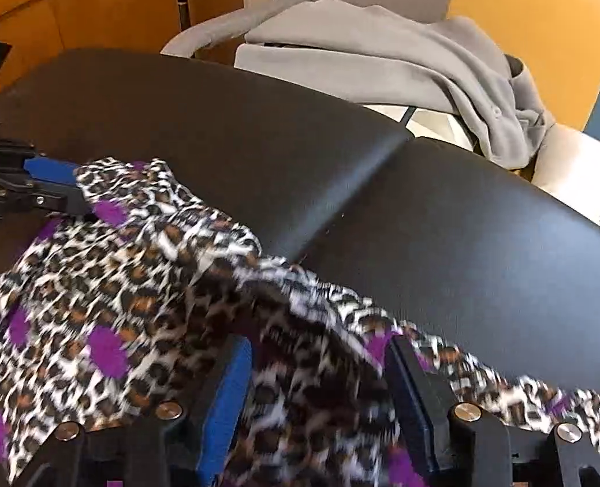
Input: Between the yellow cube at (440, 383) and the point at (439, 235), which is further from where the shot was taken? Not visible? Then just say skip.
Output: skip
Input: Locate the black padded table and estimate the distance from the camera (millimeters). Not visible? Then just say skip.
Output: (489, 259), 239 millimeters
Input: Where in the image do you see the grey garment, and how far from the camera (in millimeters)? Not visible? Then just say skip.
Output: (375, 40), 576 millimeters
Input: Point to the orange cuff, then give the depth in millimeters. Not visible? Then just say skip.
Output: skip
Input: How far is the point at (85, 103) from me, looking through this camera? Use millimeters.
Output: 411 millimeters or so.
